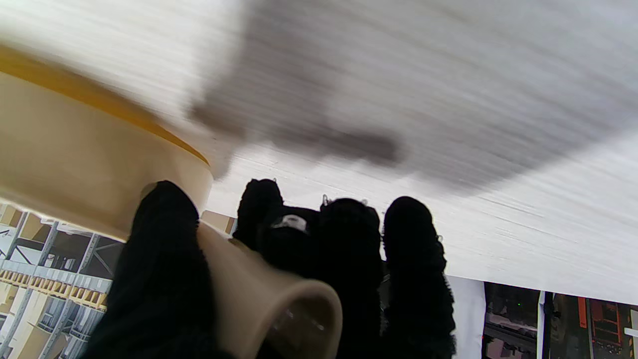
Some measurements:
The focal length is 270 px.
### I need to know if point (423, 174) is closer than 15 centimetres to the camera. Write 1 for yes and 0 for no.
1

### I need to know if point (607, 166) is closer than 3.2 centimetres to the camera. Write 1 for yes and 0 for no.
0

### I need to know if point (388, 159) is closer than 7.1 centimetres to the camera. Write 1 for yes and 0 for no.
0

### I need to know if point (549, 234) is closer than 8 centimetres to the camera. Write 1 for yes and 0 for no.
0

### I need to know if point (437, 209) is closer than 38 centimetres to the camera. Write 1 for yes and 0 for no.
1

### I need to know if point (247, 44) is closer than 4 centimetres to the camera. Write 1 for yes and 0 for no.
0

